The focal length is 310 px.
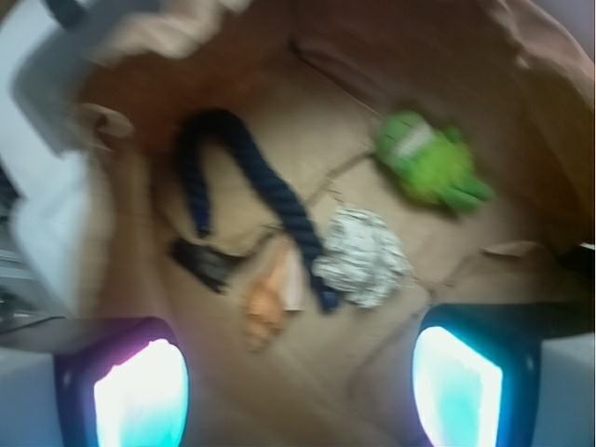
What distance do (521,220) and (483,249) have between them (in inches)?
1.20

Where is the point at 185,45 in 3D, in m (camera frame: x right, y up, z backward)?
(-0.039, 0.073, -0.118)

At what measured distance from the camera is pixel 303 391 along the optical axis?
196mm

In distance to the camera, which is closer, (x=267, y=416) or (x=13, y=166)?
(x=267, y=416)

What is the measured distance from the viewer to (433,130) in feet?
0.65

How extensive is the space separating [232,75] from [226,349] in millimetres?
195

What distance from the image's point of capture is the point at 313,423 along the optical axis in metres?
0.19

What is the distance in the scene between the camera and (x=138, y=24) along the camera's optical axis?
0.379 feet

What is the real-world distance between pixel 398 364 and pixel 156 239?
0.614 feet

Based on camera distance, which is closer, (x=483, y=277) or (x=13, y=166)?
(x=483, y=277)

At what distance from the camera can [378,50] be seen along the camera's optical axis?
19.9cm

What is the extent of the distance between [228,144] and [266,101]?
47 mm

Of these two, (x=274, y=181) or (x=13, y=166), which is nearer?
(x=274, y=181)

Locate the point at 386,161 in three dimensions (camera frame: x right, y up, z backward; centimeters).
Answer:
(6.9, 4.5, -20.5)

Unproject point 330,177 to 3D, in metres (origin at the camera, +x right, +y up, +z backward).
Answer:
(0.034, 0.037, -0.221)

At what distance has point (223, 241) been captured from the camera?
214mm

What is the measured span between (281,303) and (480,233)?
0.14m

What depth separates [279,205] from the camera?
201 millimetres

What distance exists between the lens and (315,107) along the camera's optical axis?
0.23 m

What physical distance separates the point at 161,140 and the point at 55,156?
0.15 metres

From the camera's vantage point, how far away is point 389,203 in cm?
21.4
